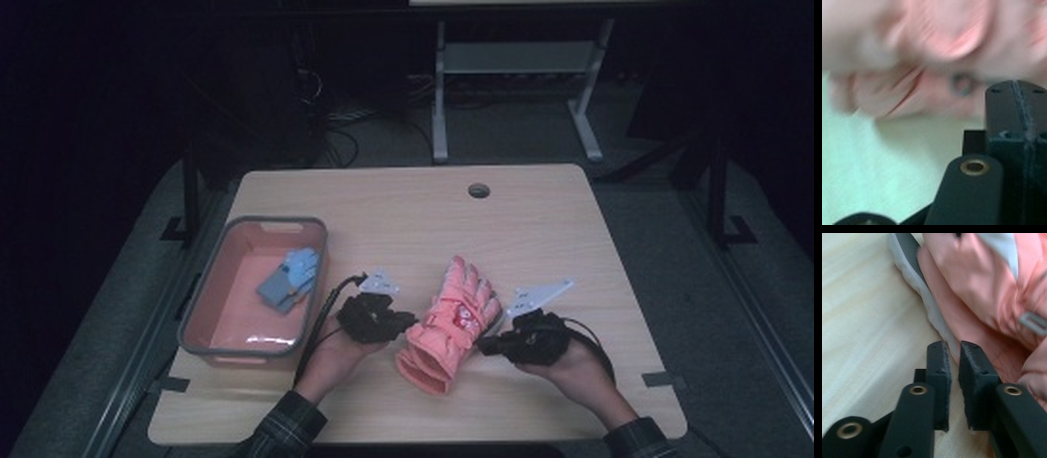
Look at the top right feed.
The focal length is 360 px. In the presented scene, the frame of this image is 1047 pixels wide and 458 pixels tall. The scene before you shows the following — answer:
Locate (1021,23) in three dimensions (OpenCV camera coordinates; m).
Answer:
(0.031, -0.031, 0.119)

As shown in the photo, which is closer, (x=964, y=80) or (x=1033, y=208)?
(x=1033, y=208)

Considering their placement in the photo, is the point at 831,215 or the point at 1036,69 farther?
the point at 831,215

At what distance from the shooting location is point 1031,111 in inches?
3.36

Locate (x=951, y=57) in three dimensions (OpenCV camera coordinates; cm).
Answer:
(0.6, -2.0, 12.6)

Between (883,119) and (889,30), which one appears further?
(883,119)

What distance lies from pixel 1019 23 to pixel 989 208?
78 millimetres

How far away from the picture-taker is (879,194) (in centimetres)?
16.8

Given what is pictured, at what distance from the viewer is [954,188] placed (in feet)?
0.214

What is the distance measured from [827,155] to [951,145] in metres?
0.064

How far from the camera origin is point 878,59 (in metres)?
0.142

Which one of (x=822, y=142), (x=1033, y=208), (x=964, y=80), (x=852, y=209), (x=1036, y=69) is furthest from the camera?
(x=822, y=142)

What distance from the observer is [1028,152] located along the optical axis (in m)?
0.075

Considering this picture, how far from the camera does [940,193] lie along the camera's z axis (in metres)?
0.064

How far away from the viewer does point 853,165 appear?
178mm

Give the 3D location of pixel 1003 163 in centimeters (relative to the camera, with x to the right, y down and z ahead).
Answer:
(1.5, 1.1, 7.7)

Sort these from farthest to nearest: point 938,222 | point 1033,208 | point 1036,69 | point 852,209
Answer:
point 852,209 → point 1036,69 → point 1033,208 → point 938,222

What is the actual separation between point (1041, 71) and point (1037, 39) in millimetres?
11

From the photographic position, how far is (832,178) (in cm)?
17.9

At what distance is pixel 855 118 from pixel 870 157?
0.024 metres

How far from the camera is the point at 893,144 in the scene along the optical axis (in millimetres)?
176
